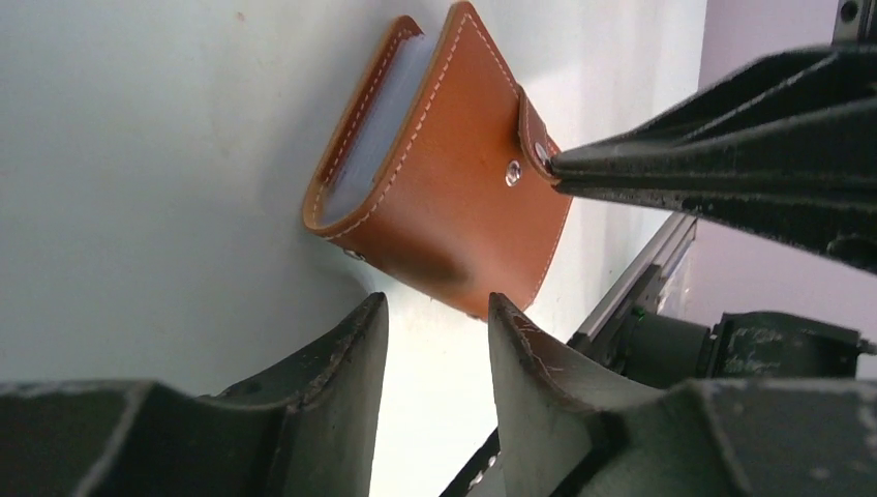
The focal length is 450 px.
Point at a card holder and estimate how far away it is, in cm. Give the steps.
Position in the image: (433, 201)
Opposite edges: (400, 281), (508, 70)
Apparent size = √((508 − 400)² + (281 − 70)²) = 237 px
True size ≈ 7.2 cm
Depth = focal length × true size ÷ apparent size = 450 × 7.2 ÷ 237 = 13.7 cm
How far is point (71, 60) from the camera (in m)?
0.080
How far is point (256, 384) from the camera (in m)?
0.075
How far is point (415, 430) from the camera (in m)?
0.183
